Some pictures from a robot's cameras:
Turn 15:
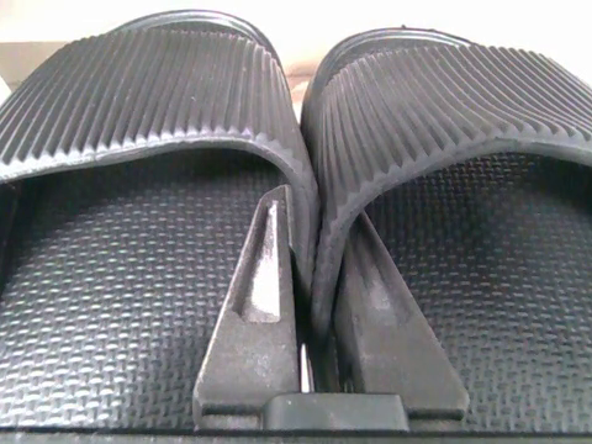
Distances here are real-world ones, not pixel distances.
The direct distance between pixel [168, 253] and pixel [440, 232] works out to 4 inches.
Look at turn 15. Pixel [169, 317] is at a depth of 5 inches.
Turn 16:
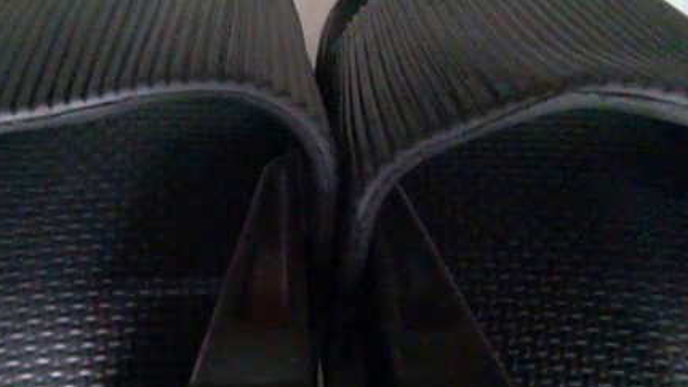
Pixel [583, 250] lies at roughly 8 inches from the camera.
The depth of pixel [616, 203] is 9 inches.
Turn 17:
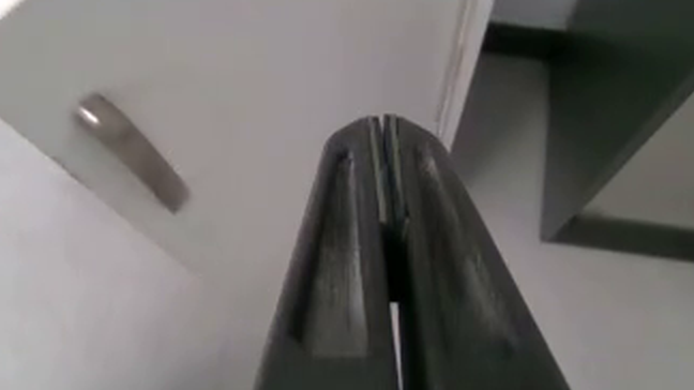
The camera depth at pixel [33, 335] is 40 inches.
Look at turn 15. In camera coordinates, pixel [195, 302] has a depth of 5 inches.
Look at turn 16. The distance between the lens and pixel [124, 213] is 8 inches.
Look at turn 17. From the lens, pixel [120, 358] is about 40 inches away.
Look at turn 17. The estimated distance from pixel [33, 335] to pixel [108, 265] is 6 inches.
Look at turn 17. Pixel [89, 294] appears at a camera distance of 40 inches.
